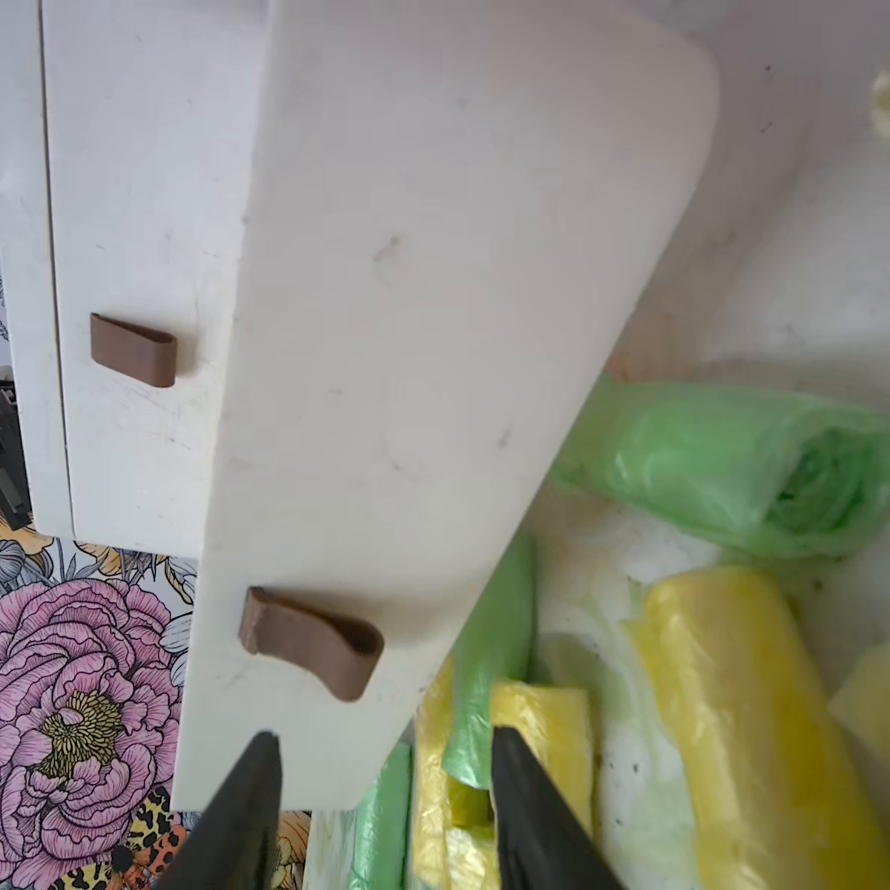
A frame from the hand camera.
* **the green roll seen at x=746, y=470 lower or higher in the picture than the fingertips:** higher
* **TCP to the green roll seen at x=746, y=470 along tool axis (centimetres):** 3.3
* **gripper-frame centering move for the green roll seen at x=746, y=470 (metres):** right 0.077 and up 0.039
